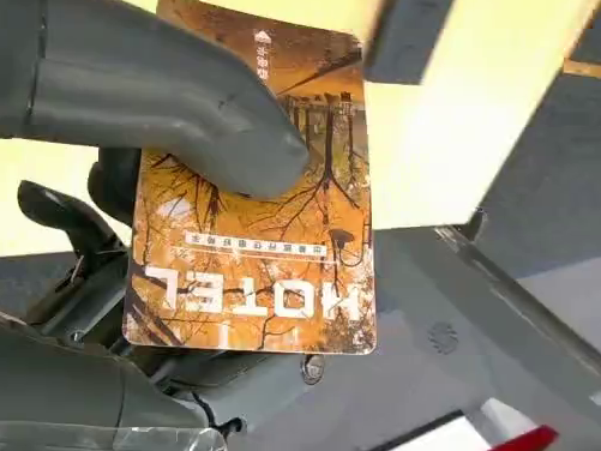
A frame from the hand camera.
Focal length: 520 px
The distance of the orange printed hotel card at (257, 266) from pixel (372, 449) is about 342 centimetres.
Comparing how far pixel (352, 388) and the orange printed hotel card at (257, 266) are from the camera, the farther is pixel (352, 388).
The segment joining pixel (352, 388) and pixel (395, 42) has a length of 235 centimetres.
